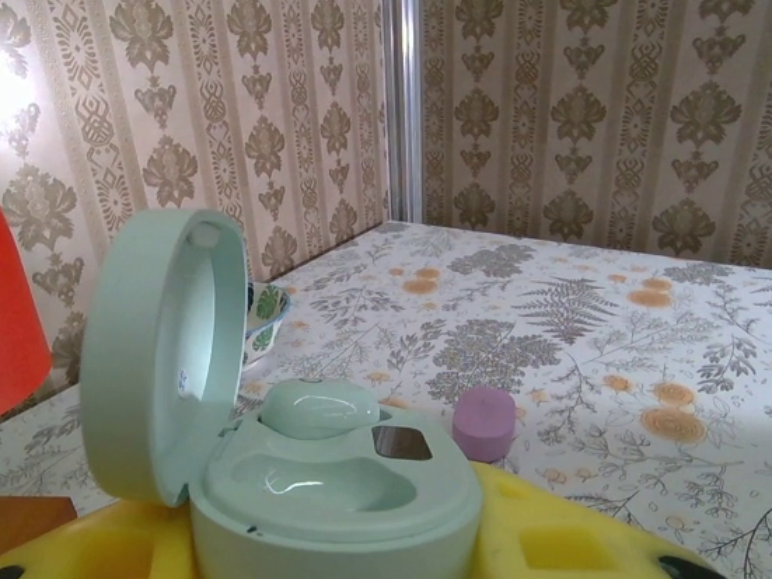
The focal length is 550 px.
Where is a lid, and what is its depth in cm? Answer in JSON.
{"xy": [135, 391], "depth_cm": 5.6}
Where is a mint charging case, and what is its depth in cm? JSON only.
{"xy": [341, 534], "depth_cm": 5.7}
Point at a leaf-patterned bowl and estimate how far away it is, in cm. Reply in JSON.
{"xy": [265, 299], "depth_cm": 53.5}
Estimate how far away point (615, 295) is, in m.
0.575
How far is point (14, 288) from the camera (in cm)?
17.7
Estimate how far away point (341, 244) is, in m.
0.821
